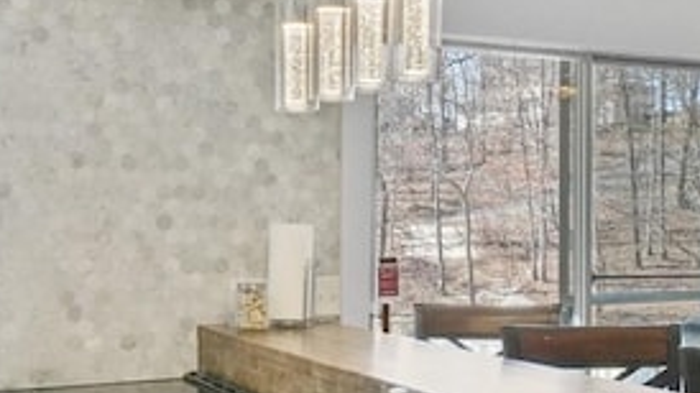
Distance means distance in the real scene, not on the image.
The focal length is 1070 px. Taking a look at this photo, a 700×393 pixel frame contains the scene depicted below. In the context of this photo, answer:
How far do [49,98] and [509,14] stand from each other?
5.27 ft

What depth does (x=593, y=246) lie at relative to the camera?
3.98 m

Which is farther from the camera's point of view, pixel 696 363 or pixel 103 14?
pixel 103 14

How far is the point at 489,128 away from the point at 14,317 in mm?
1753

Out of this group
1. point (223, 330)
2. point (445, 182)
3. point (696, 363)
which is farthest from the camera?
point (445, 182)

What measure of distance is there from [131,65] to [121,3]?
0.60 ft

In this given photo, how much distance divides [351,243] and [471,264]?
1.75 feet

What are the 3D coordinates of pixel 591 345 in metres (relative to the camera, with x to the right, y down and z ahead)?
(0.65, 0.40, 2.83)

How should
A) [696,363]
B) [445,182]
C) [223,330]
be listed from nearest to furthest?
1. [696,363]
2. [223,330]
3. [445,182]

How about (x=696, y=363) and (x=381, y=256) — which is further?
(x=381, y=256)

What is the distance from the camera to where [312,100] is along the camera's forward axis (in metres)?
2.40

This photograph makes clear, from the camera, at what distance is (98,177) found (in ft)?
10.5

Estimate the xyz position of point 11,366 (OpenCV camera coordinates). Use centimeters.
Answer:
(-96, 48, 308)

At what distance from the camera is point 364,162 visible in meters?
3.53

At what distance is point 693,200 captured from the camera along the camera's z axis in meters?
4.23

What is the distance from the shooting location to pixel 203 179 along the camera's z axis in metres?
3.32

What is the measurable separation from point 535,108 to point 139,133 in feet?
4.89

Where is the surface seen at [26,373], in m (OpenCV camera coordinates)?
(-0.92, 0.51, 3.10)

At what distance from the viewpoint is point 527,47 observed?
3873 millimetres

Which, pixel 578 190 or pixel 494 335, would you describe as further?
pixel 578 190

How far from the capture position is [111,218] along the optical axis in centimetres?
320

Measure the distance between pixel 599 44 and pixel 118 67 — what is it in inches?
70.4

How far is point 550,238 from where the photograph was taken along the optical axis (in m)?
3.93
